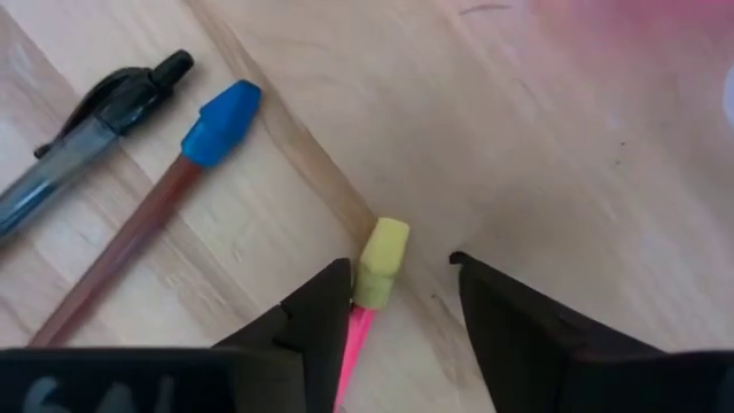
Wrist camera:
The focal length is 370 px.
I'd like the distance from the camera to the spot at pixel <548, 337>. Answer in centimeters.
Approximately 6.2 centimeters
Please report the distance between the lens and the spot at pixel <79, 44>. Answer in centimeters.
Approximately 8.5 centimeters
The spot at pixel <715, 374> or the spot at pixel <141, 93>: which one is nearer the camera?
The spot at pixel <715, 374>
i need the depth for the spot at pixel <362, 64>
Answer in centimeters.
Approximately 8.0 centimeters
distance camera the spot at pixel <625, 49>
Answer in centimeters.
Approximately 7.7 centimeters
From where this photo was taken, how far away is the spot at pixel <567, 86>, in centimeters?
Approximately 7.8 centimeters
